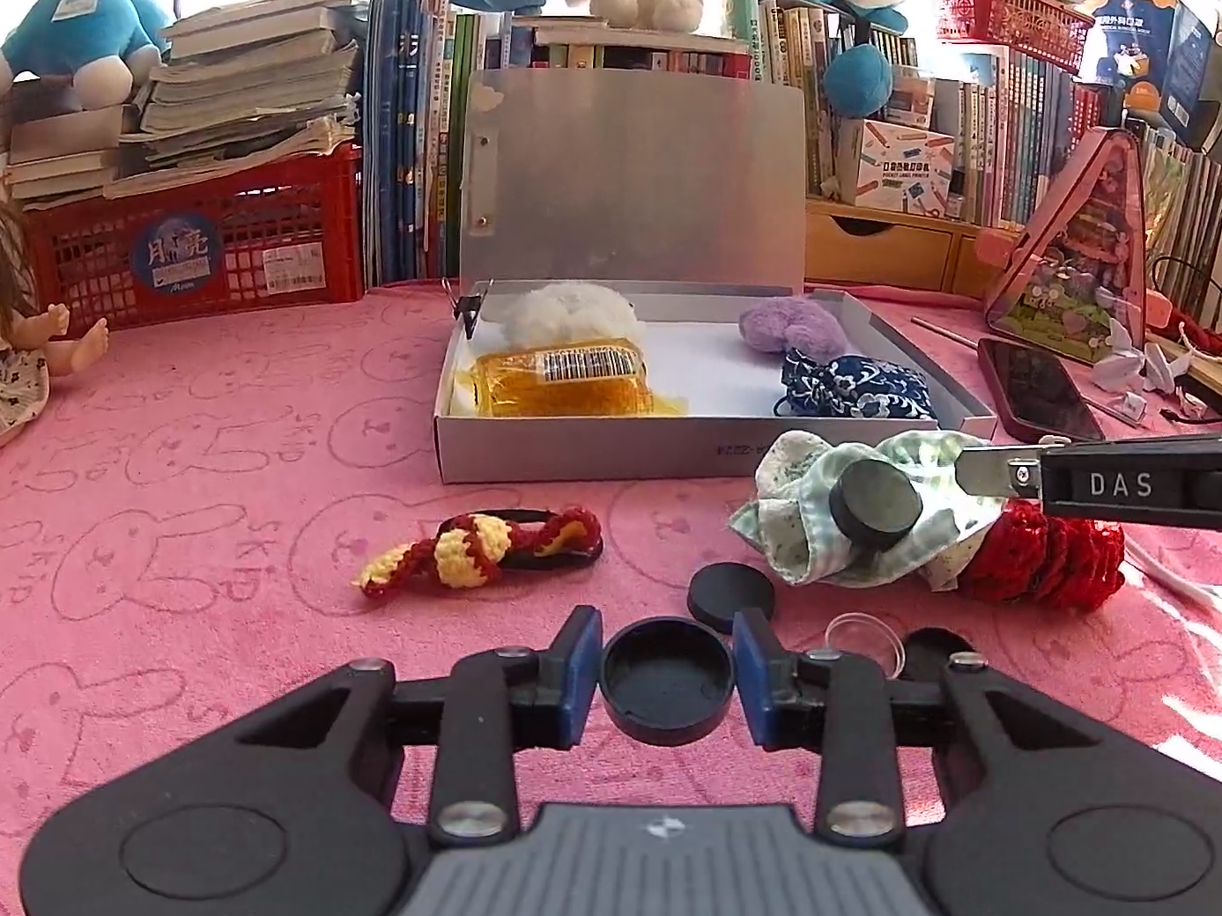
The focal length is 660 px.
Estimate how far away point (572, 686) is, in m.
0.107
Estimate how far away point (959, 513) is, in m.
0.229
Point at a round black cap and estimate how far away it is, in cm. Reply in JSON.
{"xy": [666, 690], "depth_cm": 14.2}
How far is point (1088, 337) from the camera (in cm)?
56.2
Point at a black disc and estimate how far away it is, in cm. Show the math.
Location: (877, 504)
Edges: (843, 470), (905, 537)
Apparent size = √((905 − 843)² + (537 − 470)²) = 91 px
True size ≈ 3.2 cm
Distance from the camera = focal length × true size ÷ apparent size = 660 × 3.2 ÷ 91 = 23.2 cm
